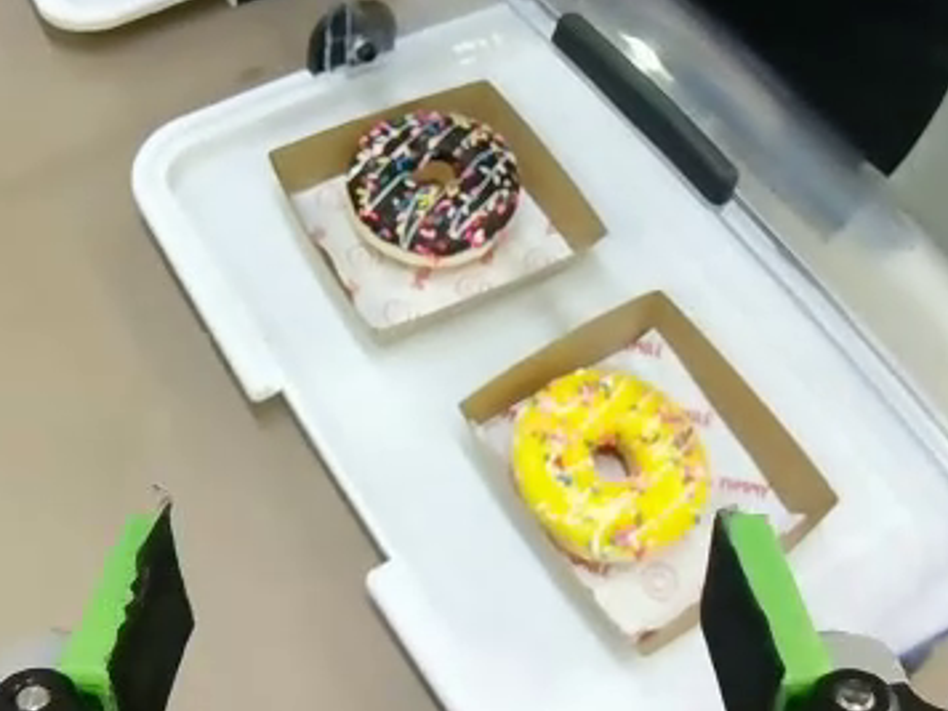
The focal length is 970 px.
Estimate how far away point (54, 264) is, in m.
0.504
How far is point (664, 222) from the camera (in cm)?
54.8
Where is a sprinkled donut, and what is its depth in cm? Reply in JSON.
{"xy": [432, 179], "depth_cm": 51.7}
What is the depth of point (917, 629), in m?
0.394
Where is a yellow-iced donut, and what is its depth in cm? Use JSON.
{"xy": [603, 520], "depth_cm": 40.7}
